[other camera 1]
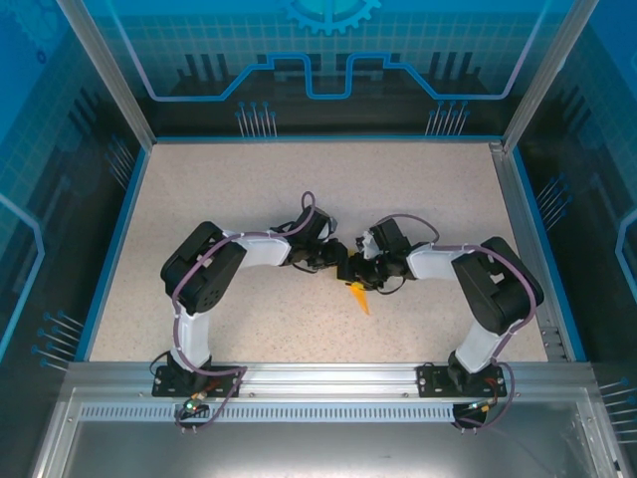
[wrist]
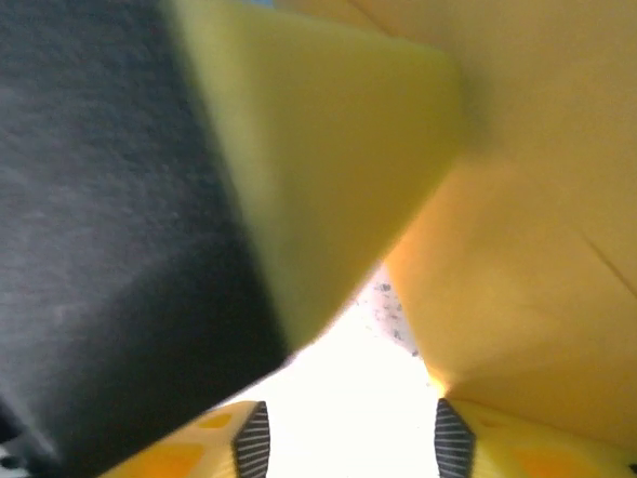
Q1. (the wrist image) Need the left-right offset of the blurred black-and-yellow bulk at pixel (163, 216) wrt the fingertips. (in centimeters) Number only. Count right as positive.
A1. -1.8

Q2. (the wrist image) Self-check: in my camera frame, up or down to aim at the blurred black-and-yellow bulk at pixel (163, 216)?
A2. up

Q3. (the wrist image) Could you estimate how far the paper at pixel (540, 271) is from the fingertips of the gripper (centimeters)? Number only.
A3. 5.1

